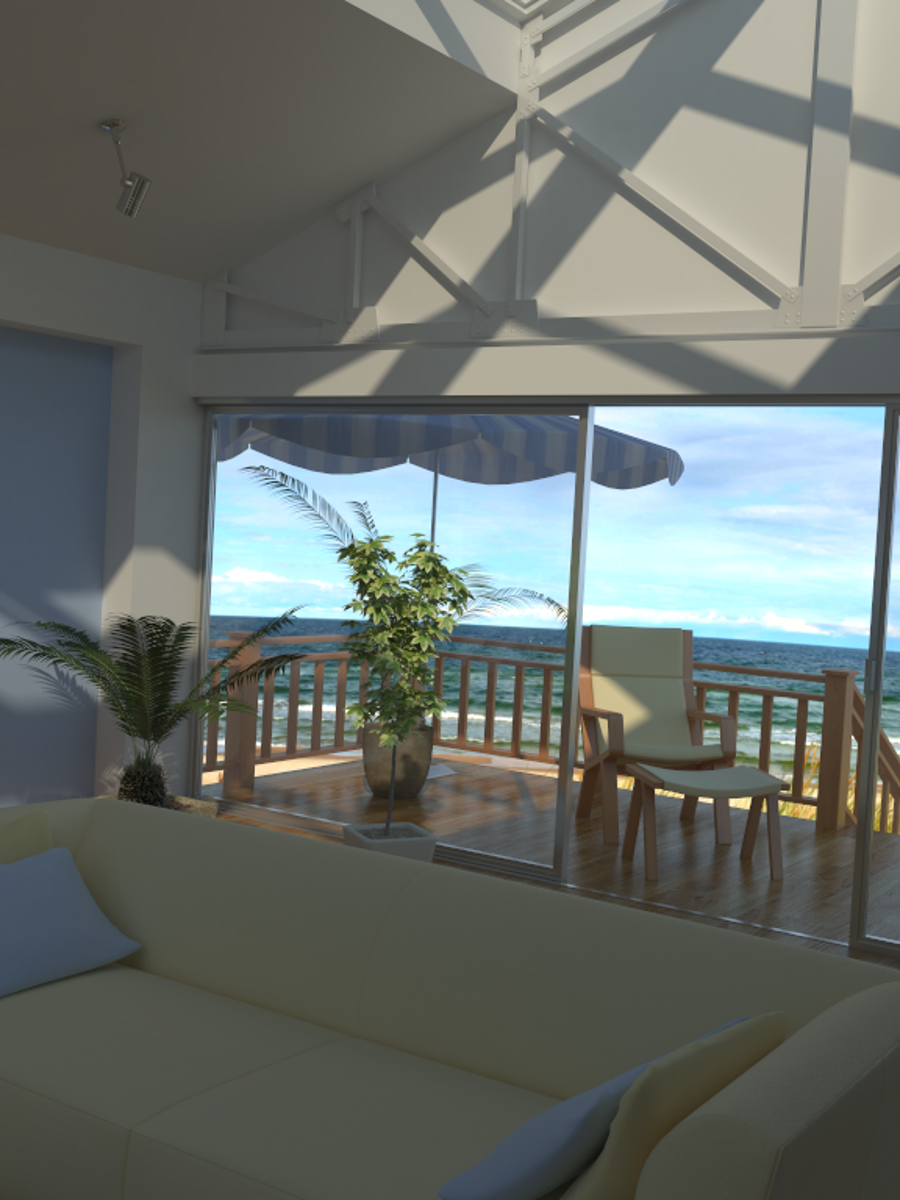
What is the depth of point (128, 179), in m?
5.160
